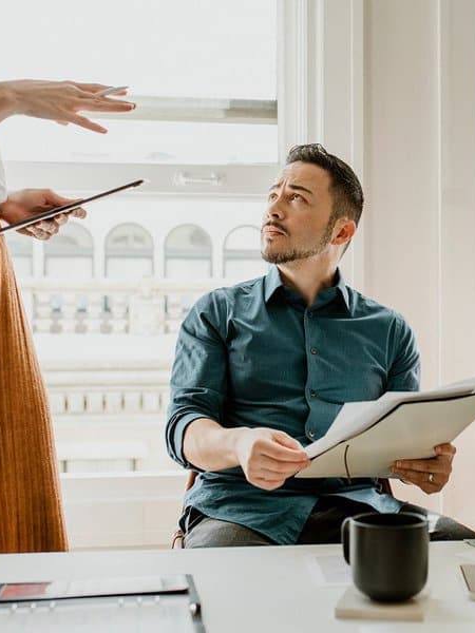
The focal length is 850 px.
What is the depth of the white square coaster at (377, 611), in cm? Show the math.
Endpoints: (337, 602), (426, 604)
Real size ≈ 10.5 cm
Size in pixels = √((426 − 337)² + (604 − 602)²) = 89 px
Depth = focal length × real size / size in pixels = 850 × 10.5 / 89 = 100.3 cm
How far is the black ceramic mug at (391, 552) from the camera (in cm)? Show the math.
Endpoints: (385, 513), (385, 603)
Real size ≈ 10.9 cm
Size in pixels = 603 − 513 = 90 px
Depth = focal length × real size / size in pixels = 850 × 10.9 / 90 = 102.9 cm
